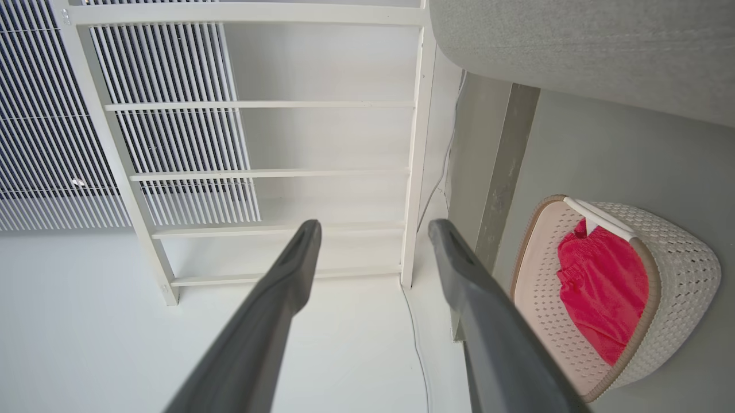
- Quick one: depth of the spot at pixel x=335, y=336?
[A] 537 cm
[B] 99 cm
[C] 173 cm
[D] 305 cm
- B
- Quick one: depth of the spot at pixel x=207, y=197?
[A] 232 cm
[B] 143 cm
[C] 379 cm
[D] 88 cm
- D
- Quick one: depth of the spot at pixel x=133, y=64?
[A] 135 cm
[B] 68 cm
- B
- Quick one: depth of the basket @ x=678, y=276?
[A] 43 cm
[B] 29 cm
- B
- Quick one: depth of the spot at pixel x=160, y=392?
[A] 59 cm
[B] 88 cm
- B
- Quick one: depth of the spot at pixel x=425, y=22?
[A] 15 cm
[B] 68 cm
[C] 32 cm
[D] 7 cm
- B
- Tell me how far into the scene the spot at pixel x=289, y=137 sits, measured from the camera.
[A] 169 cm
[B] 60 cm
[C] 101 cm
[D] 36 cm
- C
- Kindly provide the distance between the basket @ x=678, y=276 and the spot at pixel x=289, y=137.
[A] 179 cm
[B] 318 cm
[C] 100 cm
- C
